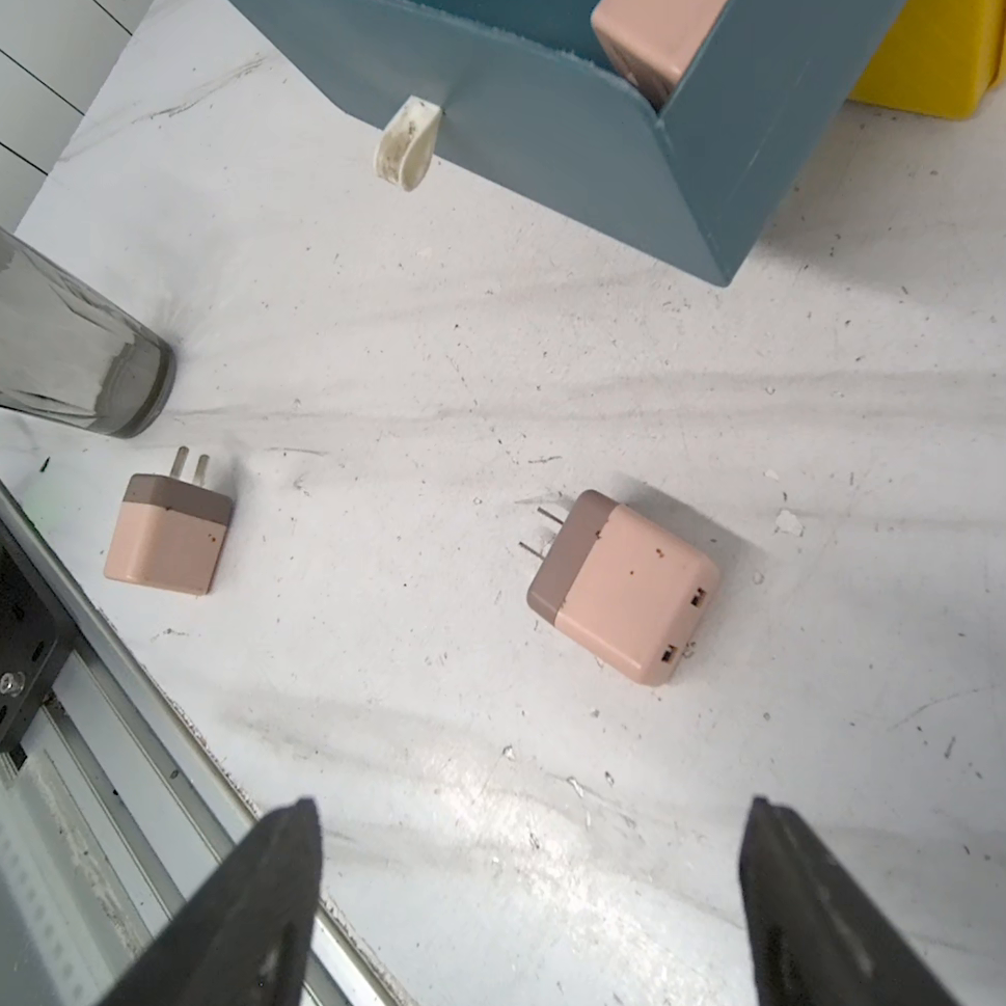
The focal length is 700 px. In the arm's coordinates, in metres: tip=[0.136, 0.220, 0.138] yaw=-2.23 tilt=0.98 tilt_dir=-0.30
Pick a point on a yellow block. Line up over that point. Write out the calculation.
Yellow block: at (958, 19)
Where the gripper would land: (736, 818)
Offset right in the image ≈ 0.094 m
Offset up in the image ≈ 0.193 m
Image right, in the arm's axes = (cos(yaw), sin(yaw)) = (cos(-2.23), sin(-2.23)) = (-0.612, -0.790)
Image up, in the arm's axes = (-sin(yaw), cos(yaw)) = (0.790, -0.612)
Move = offset right × image right + offset up × image up = 0.094 × (-0.612, -0.790) + 0.193 × (0.790, -0.612) = (0.095, -0.192) m
New position = tip + move = (0.136, 0.220) + (0.095, -0.192) = (0.231, 0.028) m
Length of the move = √(0.095² + (-0.192)²) = 0.214 m
Lined up already (within 0.02 m)? 0.214 ≥ 0.02, so no
